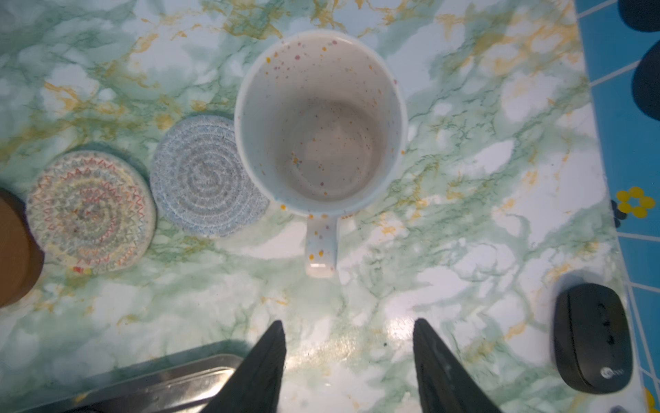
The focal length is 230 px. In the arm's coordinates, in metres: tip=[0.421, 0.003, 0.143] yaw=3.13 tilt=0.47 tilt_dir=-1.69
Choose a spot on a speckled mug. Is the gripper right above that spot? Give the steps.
Speckled mug: at (321, 125)
Where the gripper would land: (336, 259)
Error right in the image ≈ -0.014 m
Error up in the image ≈ 0.115 m
Image right, in the arm's axes = (cos(yaw), sin(yaw)) = (cos(3.13), sin(3.13)) = (-1.000, 0.012)
Image up, in the arm's axes = (-sin(yaw), cos(yaw)) = (-0.012, -1.000)
Move = error right × image right + error up × image up = -0.014 × (-1.000, 0.012) + 0.115 × (-0.012, -1.000) = (0.013, -0.115) m
Goal = tip + move = (0.421, 0.003) + (0.013, -0.115) = (0.434, -0.112) m
Distance to move = √(0.013² + (-0.115)²) = 0.116 m
Lined up (within 0.02 m)? 0.116 ≥ 0.02, so no
